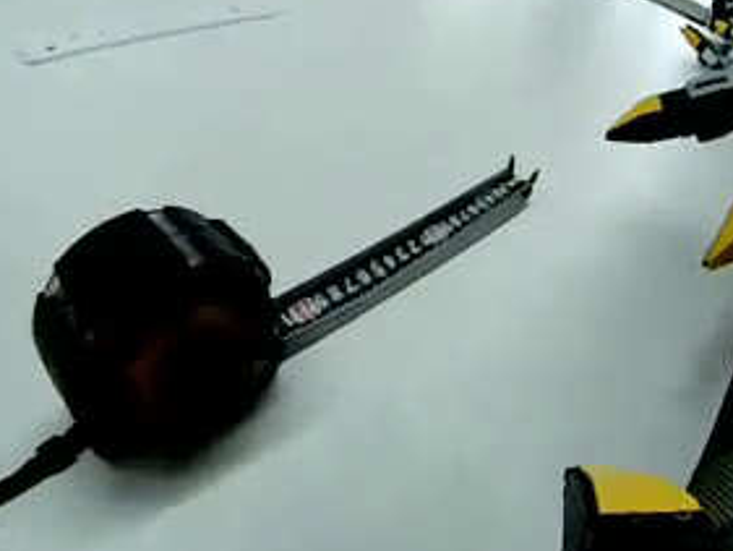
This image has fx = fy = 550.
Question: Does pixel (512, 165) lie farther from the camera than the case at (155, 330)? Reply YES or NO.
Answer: YES

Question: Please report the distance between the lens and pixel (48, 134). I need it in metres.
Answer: 0.338 m from the camera.

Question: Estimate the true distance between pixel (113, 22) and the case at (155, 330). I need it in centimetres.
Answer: About 49.3 cm, straight-line.

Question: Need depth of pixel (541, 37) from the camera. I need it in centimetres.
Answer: 66.8 cm.

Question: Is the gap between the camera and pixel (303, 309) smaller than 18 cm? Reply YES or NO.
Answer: NO

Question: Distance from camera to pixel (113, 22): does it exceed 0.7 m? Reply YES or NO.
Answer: NO

